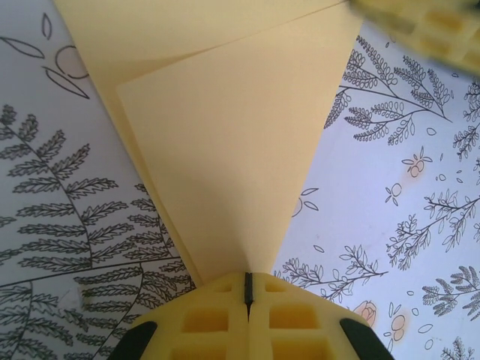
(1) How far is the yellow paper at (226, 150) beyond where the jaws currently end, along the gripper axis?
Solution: 0.5in
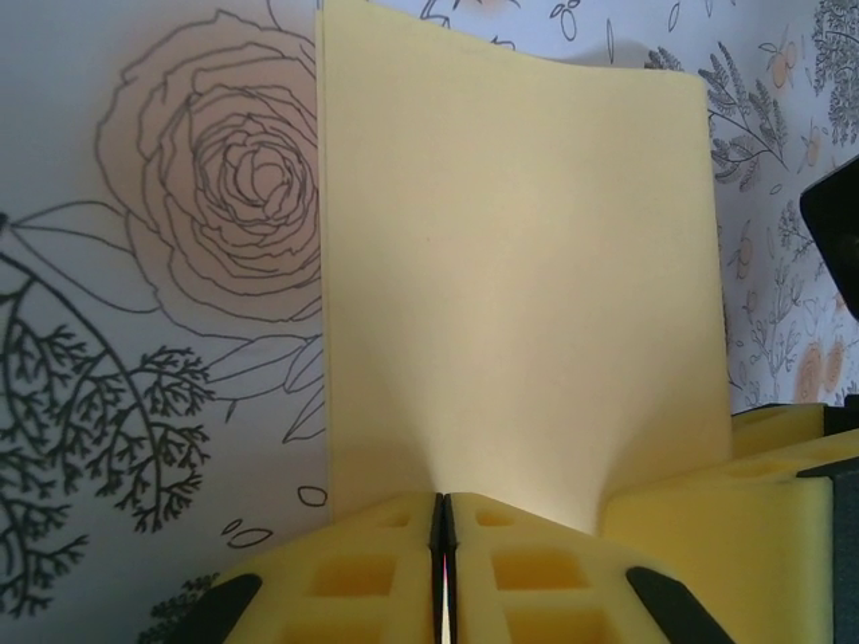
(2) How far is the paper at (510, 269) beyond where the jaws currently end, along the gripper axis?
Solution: 0.9in
